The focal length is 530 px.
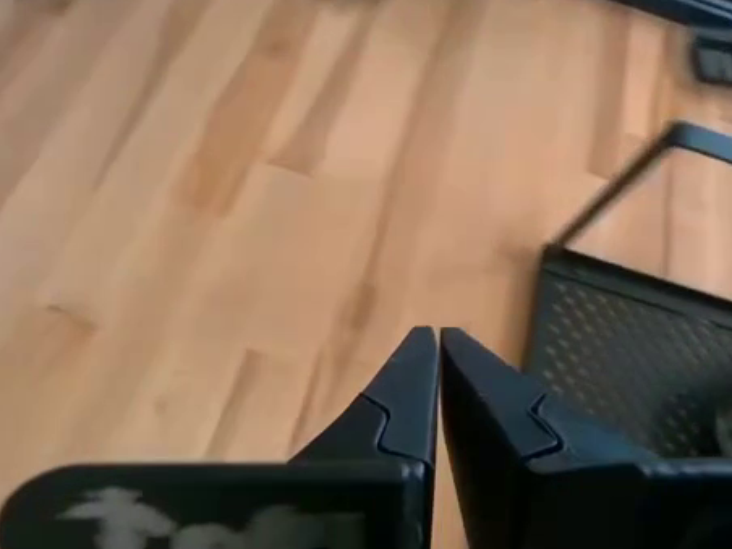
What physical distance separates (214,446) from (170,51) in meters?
0.291

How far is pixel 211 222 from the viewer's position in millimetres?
358

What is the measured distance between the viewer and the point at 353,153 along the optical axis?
388 millimetres

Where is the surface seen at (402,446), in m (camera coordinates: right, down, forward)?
(0.004, 0.020, 0.062)

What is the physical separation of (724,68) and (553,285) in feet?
0.954

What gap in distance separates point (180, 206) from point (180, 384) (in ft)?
0.390

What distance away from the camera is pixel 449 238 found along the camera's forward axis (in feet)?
1.215

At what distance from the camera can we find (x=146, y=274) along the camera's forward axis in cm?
34.1

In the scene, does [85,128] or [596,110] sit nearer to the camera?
[85,128]

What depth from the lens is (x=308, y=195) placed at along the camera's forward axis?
0.372m

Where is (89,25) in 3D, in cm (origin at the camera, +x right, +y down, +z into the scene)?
(-20.8, -18.9, 40.6)

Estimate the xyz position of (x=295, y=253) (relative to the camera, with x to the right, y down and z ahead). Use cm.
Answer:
(-4.6, -1.4, 35.5)

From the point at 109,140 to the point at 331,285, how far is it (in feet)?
0.608

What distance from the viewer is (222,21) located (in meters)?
0.421

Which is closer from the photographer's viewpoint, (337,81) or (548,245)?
(548,245)

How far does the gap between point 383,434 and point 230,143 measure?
35.0cm

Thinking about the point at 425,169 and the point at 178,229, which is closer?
the point at 178,229

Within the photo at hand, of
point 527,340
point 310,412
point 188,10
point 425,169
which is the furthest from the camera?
point 188,10

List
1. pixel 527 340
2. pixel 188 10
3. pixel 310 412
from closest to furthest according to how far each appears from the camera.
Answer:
pixel 310 412
pixel 527 340
pixel 188 10

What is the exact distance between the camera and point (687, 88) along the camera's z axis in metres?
0.447

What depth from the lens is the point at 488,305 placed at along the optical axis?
0.355m

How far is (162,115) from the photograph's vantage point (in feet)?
1.259

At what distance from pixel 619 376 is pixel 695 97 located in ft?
0.904
